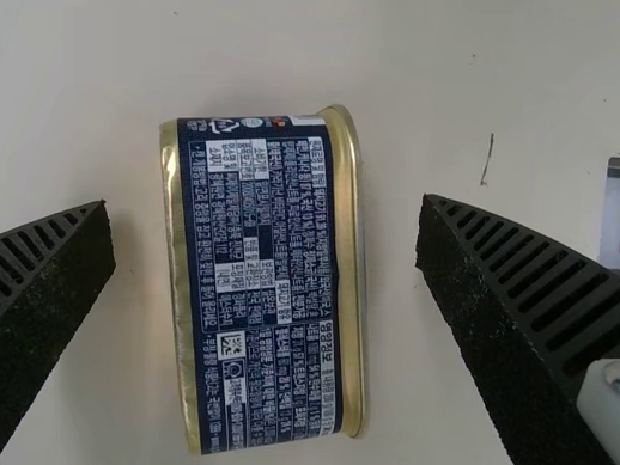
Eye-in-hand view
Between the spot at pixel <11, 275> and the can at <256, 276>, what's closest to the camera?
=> spot at pixel <11, 275>
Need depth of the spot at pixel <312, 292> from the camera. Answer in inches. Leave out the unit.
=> 4.9
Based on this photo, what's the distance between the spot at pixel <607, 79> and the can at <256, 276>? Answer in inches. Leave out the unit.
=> 8.1
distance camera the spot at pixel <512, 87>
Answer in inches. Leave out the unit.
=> 8.2
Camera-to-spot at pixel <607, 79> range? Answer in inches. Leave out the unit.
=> 8.9
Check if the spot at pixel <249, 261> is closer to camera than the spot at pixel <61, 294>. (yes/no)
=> no
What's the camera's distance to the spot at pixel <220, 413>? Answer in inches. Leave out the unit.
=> 4.9
